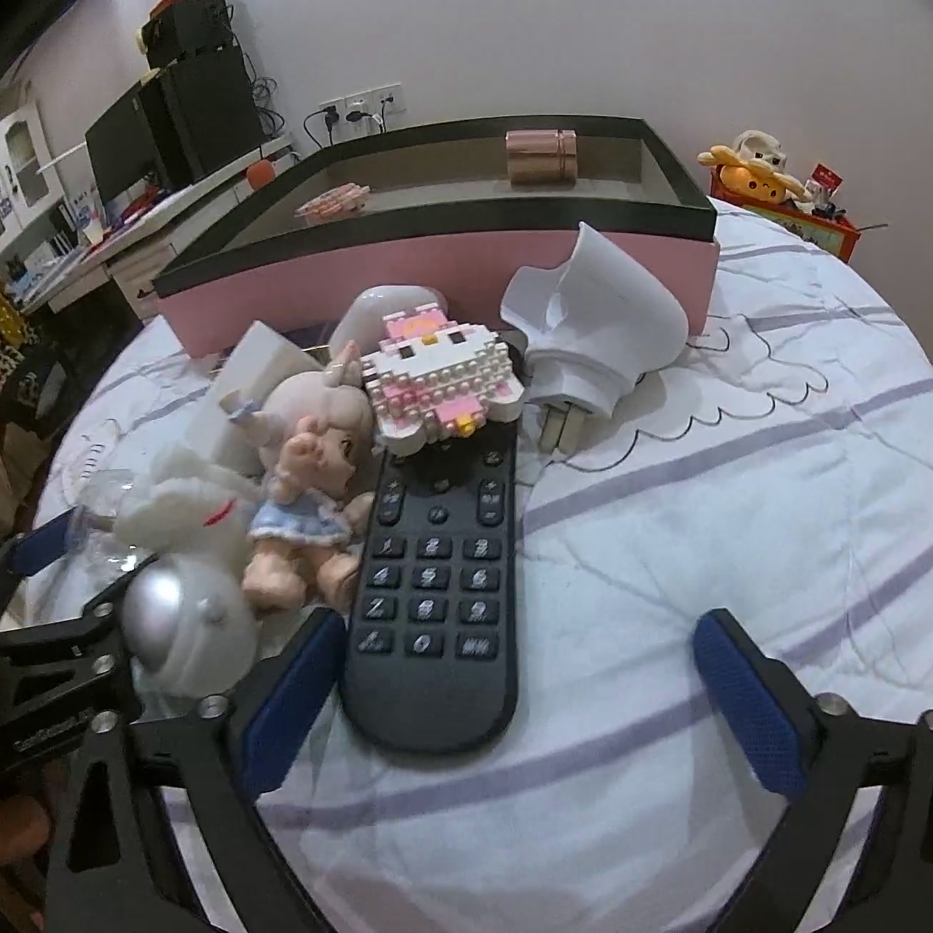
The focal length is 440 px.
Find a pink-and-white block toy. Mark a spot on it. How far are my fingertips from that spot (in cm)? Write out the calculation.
Where the fingertips would meet: pixel (522, 614), depth ~ 12.9 cm
Pink-and-white block toy: pixel (441, 377), depth ~ 11.7 cm
Ahead = object depth - fingertip depth = 11.7 - 12.9 = -1.2 cm
Right of the fingertips ~ -2.2 cm
Down from the fingertips ~ -6.8 cm
Distance = sqrt(ahead**2 + right**2 + down**2) = sqrt((-1.2)**2 + (-2.2)**2 + (-6.8)**2) = 7.2 cm
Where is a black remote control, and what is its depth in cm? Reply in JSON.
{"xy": [433, 669], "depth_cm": 9.8}
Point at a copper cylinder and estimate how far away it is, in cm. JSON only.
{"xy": [540, 156], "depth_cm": 25.5}
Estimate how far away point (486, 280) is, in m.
0.16
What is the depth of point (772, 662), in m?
0.08
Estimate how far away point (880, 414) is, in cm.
14.1
